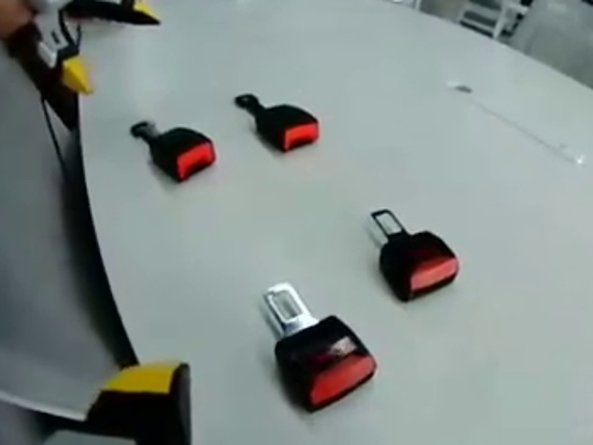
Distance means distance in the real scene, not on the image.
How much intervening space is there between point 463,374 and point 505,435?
0.054 metres

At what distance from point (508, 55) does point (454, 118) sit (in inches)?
25.12

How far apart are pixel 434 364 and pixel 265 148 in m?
0.281

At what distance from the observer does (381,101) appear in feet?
1.640

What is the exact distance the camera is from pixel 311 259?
0.926 ft

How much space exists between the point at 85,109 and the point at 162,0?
106.6cm

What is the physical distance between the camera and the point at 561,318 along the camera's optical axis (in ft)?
0.757

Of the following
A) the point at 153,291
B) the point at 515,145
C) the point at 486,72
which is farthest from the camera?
the point at 486,72

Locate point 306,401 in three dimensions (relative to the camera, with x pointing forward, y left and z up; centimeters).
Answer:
(19.3, -0.1, -10.5)

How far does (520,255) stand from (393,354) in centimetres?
16.5

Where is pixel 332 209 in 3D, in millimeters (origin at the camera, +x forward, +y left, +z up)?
(324, -32, 12)

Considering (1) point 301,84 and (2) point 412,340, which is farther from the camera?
(1) point 301,84

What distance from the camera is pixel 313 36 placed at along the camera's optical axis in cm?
75.4

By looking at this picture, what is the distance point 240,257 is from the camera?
0.926 ft

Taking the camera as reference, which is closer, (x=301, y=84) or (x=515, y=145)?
(x=515, y=145)

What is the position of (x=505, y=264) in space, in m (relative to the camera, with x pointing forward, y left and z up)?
(0.276, -0.182, -0.039)

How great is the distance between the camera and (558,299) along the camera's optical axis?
0.244 m

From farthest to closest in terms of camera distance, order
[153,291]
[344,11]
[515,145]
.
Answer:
[344,11] > [515,145] > [153,291]

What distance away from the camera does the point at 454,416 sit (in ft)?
0.611

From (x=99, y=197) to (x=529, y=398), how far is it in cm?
41.4

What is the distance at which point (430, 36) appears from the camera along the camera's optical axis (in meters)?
0.864

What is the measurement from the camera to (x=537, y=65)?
2.692 feet

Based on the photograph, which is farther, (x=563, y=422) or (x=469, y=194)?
(x=469, y=194)
